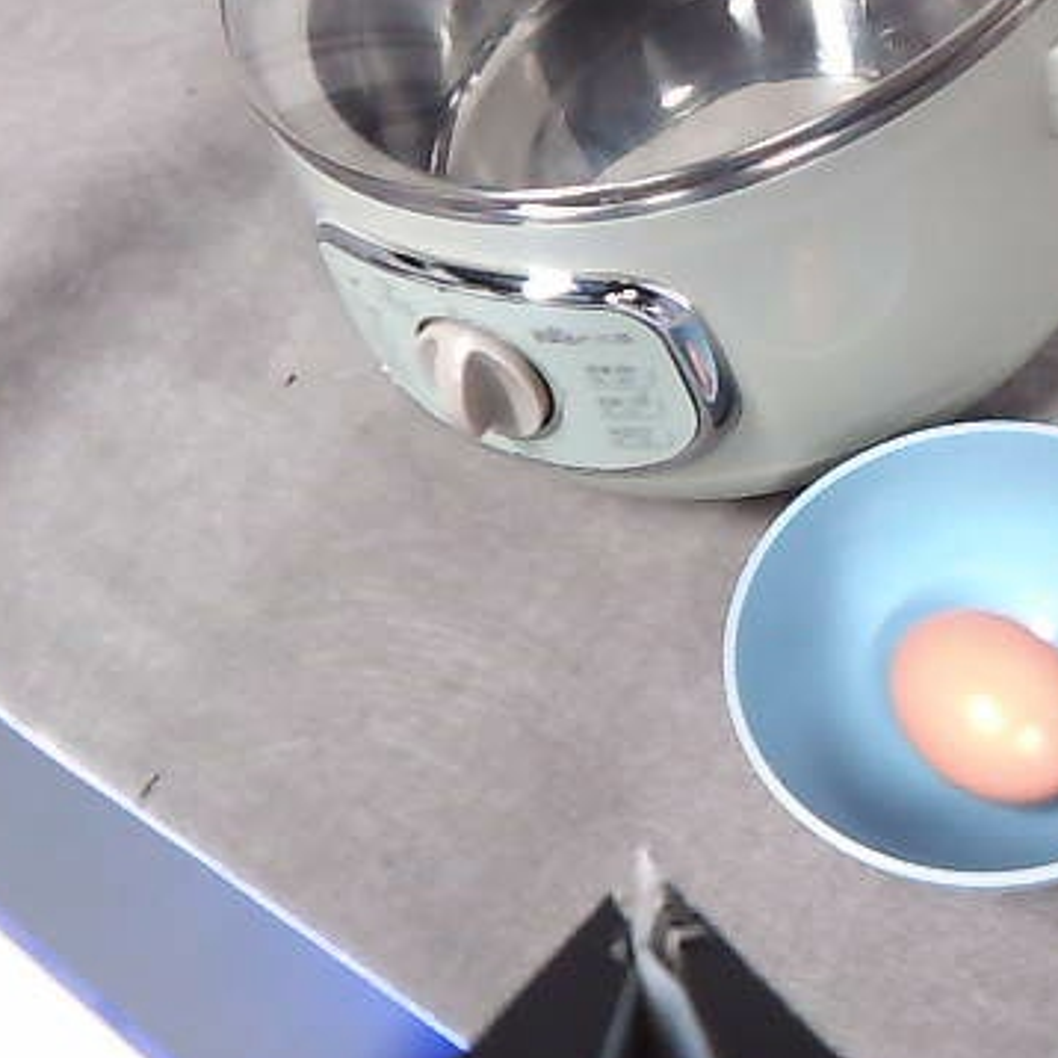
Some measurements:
which one's actually smaller, the egg or the knob? Return JSON. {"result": "knob"}
which way does the lid move in the image to get to the egg, up or down? Return JSON. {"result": "down"}
To bring the lid to the bowl @ column 1047, row 524, is the motion to the right or to the left in the image? Return JSON. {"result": "right"}
The bowl @ column 1047, row 524 won't move. To reach it, does the lid go up or down in the image? Return JSON. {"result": "down"}
